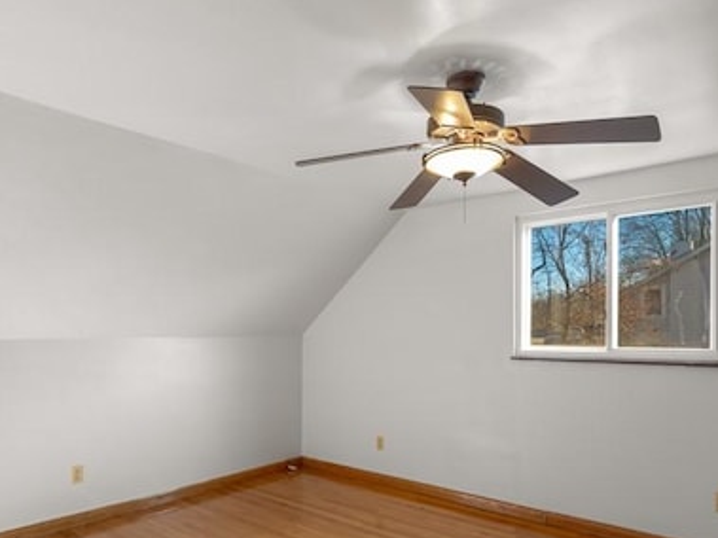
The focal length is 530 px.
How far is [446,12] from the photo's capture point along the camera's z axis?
1709mm

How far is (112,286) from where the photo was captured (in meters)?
3.37

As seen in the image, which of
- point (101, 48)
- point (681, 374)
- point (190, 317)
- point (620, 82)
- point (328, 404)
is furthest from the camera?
point (328, 404)

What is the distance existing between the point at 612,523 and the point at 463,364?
1.41m

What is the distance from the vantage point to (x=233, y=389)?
455cm

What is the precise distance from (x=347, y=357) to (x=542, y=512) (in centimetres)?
206

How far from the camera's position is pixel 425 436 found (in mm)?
4133

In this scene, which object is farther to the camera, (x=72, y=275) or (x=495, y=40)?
(x=72, y=275)

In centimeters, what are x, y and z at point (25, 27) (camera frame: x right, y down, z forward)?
(-103, -73, 172)

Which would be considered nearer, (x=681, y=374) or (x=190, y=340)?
(x=681, y=374)

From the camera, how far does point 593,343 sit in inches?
140

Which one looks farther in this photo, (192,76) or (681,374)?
(681,374)

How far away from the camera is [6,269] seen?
2848mm

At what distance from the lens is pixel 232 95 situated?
7.31ft

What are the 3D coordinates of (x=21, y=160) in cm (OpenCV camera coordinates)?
(-150, -47, 242)

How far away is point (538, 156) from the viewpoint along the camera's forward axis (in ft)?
10.2

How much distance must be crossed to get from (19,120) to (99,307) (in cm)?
150

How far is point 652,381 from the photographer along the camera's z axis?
10.4 feet

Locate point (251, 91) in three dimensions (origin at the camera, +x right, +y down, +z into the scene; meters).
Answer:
(-0.43, -0.68, 2.20)

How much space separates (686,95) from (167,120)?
2.22m

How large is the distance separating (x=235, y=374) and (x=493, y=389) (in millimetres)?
2197

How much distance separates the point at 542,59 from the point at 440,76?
14.3 inches

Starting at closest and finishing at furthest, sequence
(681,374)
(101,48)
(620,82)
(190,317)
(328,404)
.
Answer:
(101,48) → (620,82) → (681,374) → (190,317) → (328,404)
